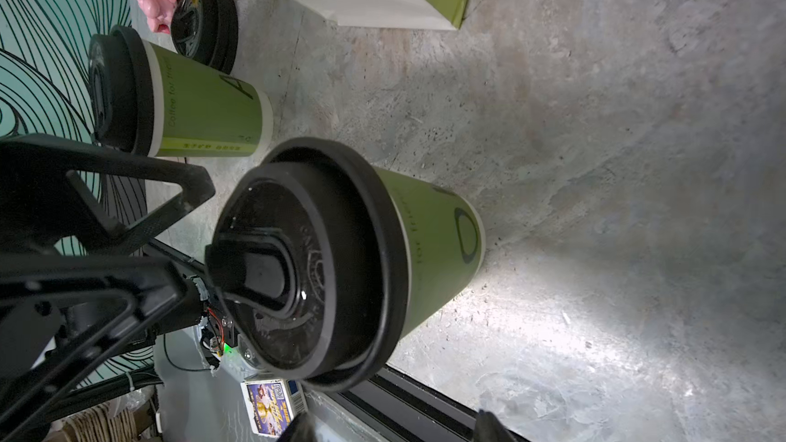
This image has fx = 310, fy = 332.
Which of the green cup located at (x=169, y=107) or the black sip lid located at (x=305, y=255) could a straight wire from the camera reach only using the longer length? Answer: The green cup
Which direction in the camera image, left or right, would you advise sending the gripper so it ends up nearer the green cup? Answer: Left
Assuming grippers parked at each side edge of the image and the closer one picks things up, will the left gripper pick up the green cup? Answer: Yes
